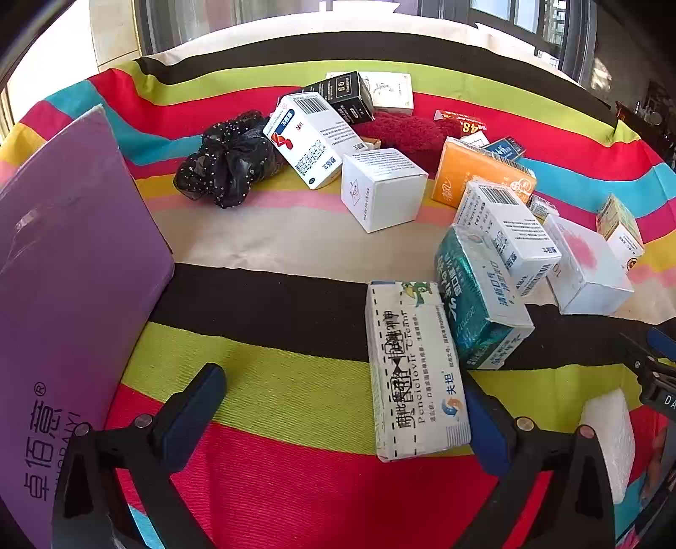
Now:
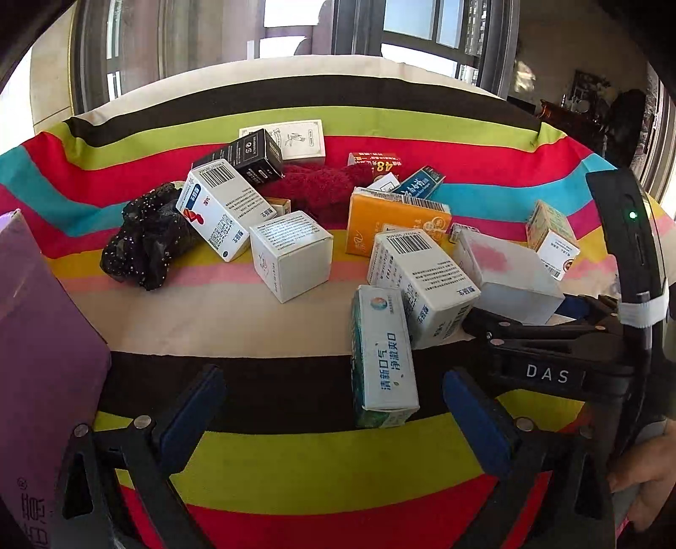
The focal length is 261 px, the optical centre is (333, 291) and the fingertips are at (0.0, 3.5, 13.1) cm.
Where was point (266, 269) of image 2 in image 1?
[357, 196]
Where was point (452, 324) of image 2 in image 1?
[532, 281]
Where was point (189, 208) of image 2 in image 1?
[278, 133]
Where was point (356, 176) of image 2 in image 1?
[446, 129]
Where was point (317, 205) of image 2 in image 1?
[408, 149]
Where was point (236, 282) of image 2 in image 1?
[320, 208]
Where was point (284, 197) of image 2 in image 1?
[375, 137]
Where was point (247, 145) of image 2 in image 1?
[340, 84]
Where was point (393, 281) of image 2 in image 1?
[482, 228]
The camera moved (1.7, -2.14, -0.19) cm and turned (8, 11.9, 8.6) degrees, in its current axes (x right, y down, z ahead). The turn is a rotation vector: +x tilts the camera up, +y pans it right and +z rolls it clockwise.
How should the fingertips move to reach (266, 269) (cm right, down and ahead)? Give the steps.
Same point in image 1: (357, 196)
Lens distortion: too large to triangulate
Depth ≈ 15.5 cm
Right of the camera = (x - centre x) · depth / focal length = (266 - 333) · 15.5 / 261 = -4.0 cm
Down from the camera = (y - centre y) · depth / focal length = (269 - 291) · 15.5 / 261 = -1.3 cm
From the fingertips = (right, down, depth) - fingertips = (-4.0, -1.3, 15.5) - (0.0, 3.5, 13.1) = (-4.0, -4.8, 2.4) cm
Would the fingertips close on that exact spot? no
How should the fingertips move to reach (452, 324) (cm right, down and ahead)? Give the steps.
Same point in image 1: (532, 281)
Lens distortion: too large to triangulate
Depth ≈ 13.9 cm
Right of the camera ≈ 6.8 cm
Down from the camera ≈ 1.9 cm
From the fingertips = (right, down, depth) - fingertips = (6.8, 1.9, 13.9) - (0.0, 3.5, 13.1) = (6.8, -1.6, 0.8) cm
Would the fingertips close on that exact spot? no
